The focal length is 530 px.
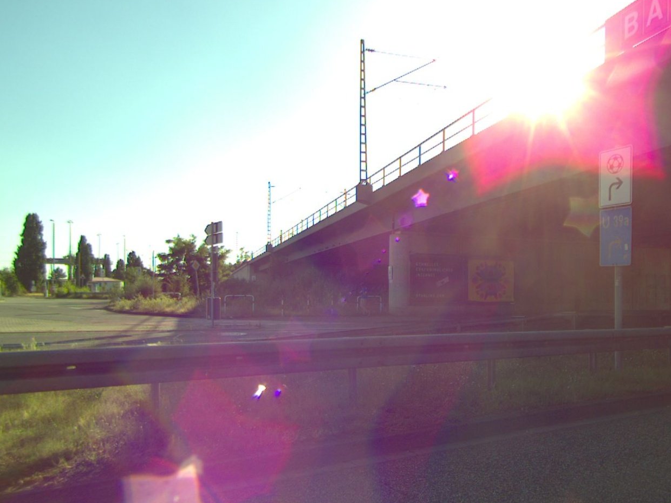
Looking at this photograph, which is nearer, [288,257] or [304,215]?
[304,215]

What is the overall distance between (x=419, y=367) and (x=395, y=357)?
1.85 metres

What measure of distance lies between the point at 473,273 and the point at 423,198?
680cm

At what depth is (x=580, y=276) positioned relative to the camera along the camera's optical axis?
117 ft

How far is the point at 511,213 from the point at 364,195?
8153mm

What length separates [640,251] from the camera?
38.2 m

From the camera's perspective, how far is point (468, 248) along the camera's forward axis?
32271mm

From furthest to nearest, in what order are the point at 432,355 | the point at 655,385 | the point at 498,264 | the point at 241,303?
the point at 498,264
the point at 241,303
the point at 655,385
the point at 432,355

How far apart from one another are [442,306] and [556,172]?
50.1 ft

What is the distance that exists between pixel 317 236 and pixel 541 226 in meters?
24.2

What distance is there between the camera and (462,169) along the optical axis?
77.8ft

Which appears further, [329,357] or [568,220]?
[568,220]

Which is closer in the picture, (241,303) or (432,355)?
(432,355)

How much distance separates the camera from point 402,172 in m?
25.2

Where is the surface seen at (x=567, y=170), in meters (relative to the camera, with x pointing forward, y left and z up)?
(16.77, -7.38, 2.47)

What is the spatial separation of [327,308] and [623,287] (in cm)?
2267

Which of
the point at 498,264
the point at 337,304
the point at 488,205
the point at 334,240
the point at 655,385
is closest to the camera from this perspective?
the point at 655,385

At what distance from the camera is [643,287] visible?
38.2 metres

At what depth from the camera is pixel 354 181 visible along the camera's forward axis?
30.2 m

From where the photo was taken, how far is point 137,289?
3686 cm

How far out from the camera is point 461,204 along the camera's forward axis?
942 inches

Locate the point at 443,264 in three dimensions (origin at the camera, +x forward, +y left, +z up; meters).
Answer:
(31.37, -6.45, -0.73)

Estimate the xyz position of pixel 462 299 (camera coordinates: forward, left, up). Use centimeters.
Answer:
(3182, -771, -277)
